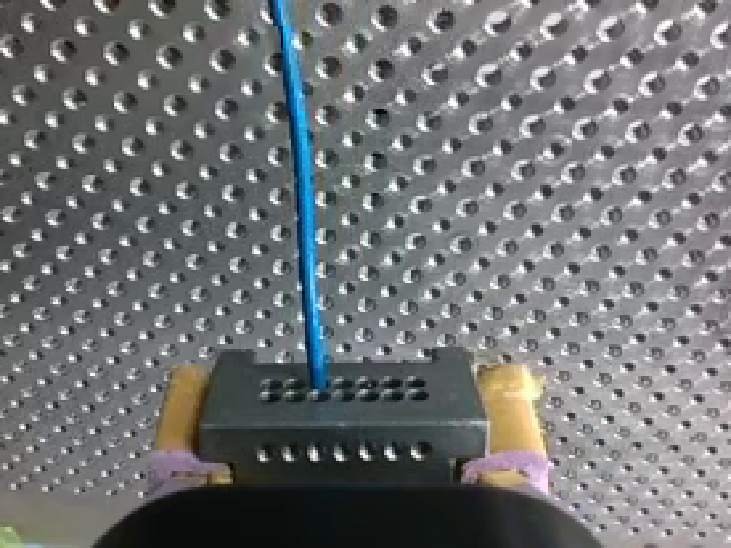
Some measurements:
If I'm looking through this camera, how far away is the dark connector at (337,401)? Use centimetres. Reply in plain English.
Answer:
11.5 centimeters from the camera.
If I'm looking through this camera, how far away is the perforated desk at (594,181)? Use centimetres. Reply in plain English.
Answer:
32.9 centimeters from the camera.
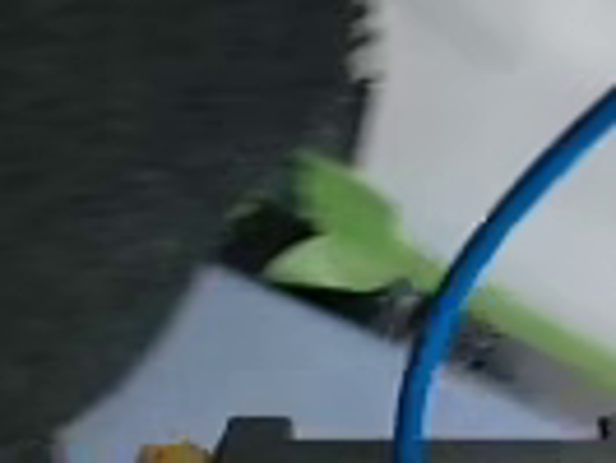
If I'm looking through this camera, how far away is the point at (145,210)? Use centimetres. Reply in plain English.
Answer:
56.8 centimeters from the camera.
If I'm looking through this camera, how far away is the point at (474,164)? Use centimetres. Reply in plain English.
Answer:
63.4 centimeters from the camera.
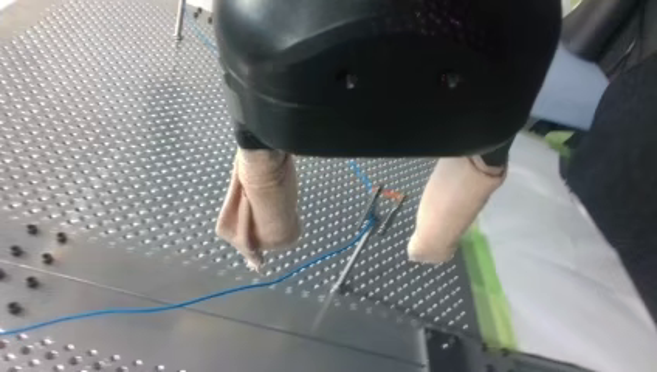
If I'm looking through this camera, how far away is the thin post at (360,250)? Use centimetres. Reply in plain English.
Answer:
52.7 centimeters from the camera.
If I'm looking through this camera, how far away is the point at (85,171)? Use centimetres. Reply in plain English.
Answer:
57.4 centimeters from the camera.
